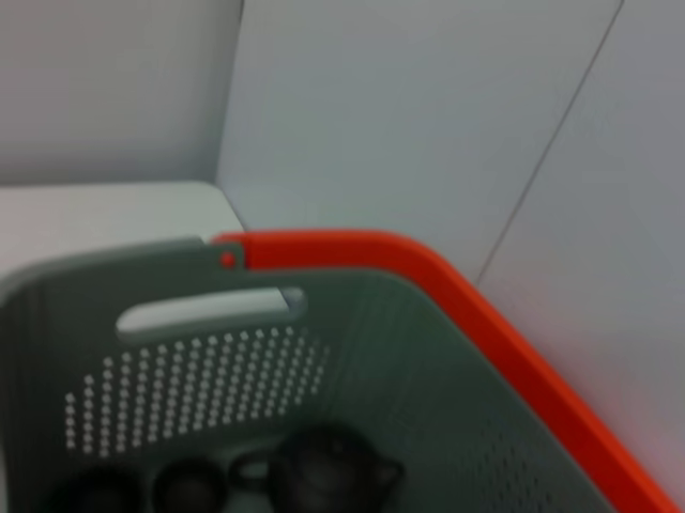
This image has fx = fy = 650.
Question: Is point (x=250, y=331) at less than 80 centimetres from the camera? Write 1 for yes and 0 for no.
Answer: 1

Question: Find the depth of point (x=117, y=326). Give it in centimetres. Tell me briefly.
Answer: Relative to the camera, point (x=117, y=326) sits at a depth of 34.9 centimetres.

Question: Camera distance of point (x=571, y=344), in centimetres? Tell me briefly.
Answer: The distance between the lens and point (x=571, y=344) is 36.6 centimetres.

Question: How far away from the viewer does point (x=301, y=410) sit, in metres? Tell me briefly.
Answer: Seen from the camera, point (x=301, y=410) lies at a depth of 0.482 metres.

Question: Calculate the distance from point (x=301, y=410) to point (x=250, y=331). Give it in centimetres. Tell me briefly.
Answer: The vector from point (x=301, y=410) to point (x=250, y=331) has a length of 10.3 centimetres.

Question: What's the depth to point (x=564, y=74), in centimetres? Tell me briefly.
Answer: The camera sees point (x=564, y=74) at a depth of 34.8 centimetres.

